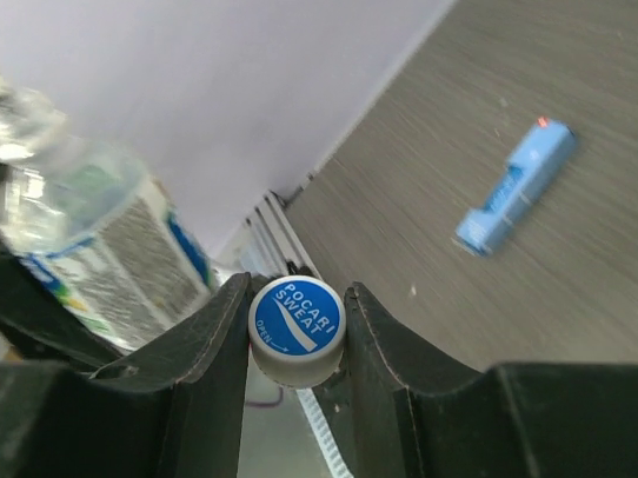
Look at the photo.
**Question:** Quick one: depth of point (70, 30), in cm?
**Answer:** 61.0 cm

**Question:** How much farther than point (361, 311) is point (356, 28) from the camera, in cm?
**Answer:** 65.1 cm

**Question:** In terms of distance to the camera, which is greater: point (551, 266) or point (50, 41)?
**Answer:** point (50, 41)

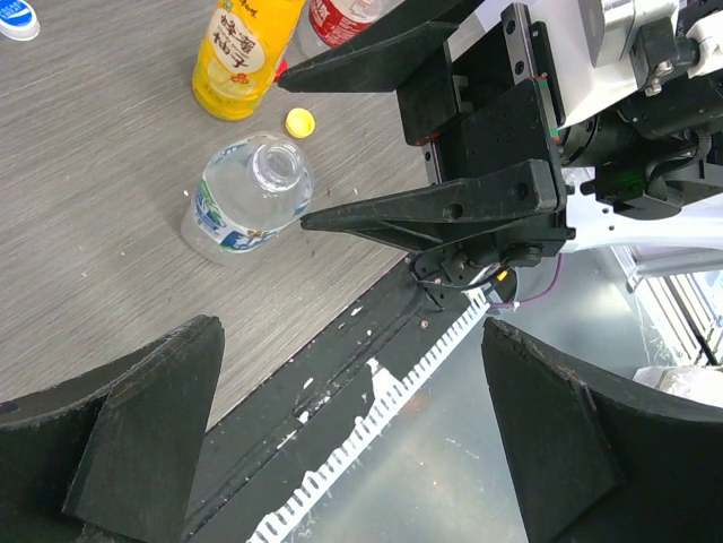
**Question:** Quick one: depth of point (88, 447), in cm?
**Answer:** 7.6 cm

**Question:** How much farther than point (654, 448) is point (421, 487) from the camera, in cm?
**Answer:** 43.7 cm

**Question:** In terms of distance to the camera, which is greater: point (636, 123) or point (359, 324)?
**Answer:** point (359, 324)

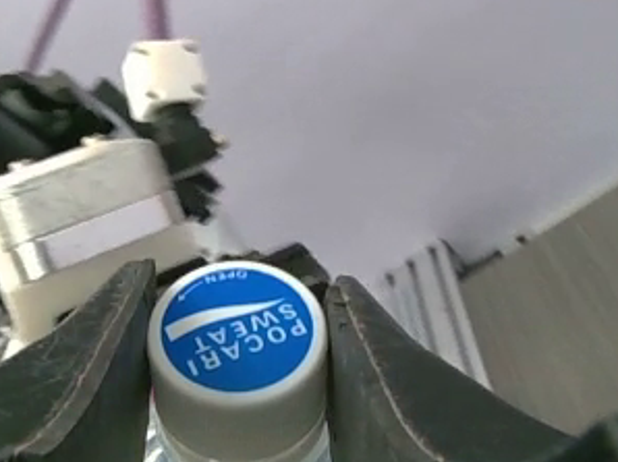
**Question:** Quick one: depth of point (108, 1), in cm?
**Answer:** 74.6 cm

**Question:** In terms of distance to the camera, which is greater: point (604, 253) or point (334, 274)?
**Answer:** point (334, 274)

